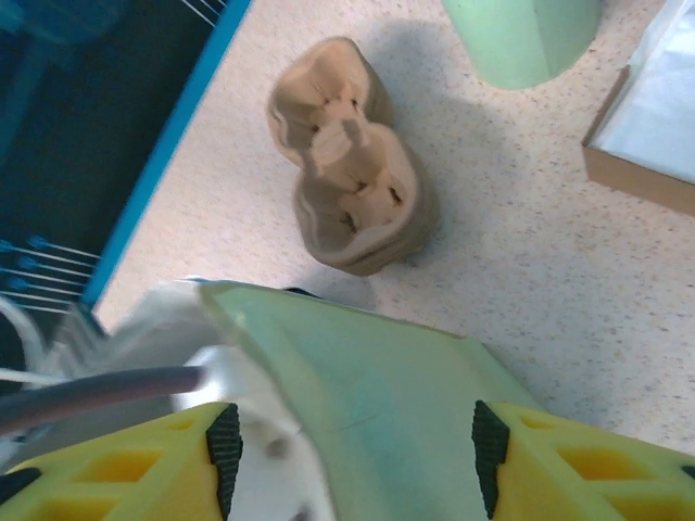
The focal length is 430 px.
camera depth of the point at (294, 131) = 0.396 m.
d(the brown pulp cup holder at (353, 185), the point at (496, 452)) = 0.313 m.
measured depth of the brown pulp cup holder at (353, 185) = 0.373 m.
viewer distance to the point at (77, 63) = 0.582 m.
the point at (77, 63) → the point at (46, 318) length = 0.409 m.
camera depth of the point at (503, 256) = 0.339 m.
